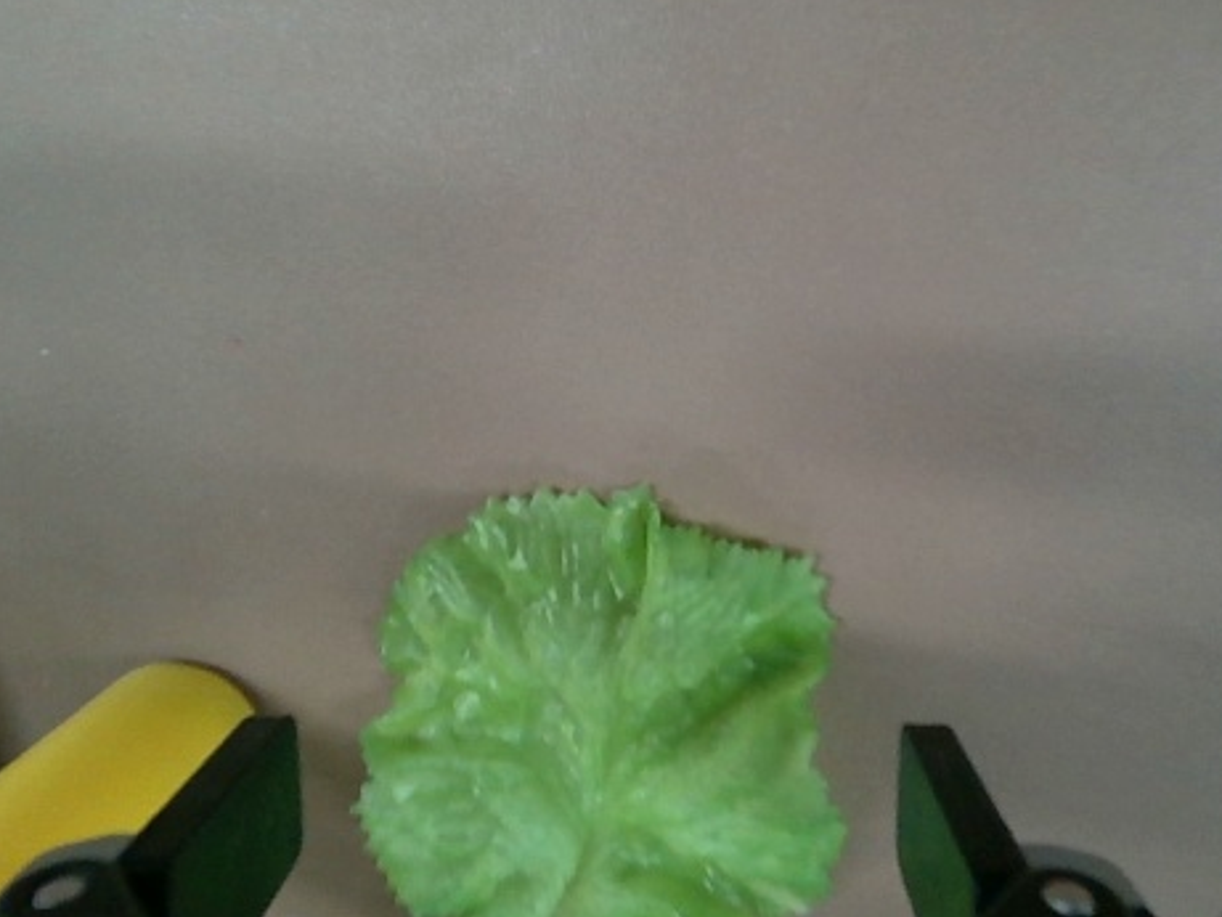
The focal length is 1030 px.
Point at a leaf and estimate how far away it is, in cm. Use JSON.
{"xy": [595, 791], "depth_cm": 24.4}
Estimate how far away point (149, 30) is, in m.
0.240
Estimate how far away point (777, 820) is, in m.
0.235
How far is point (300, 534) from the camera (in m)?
0.258
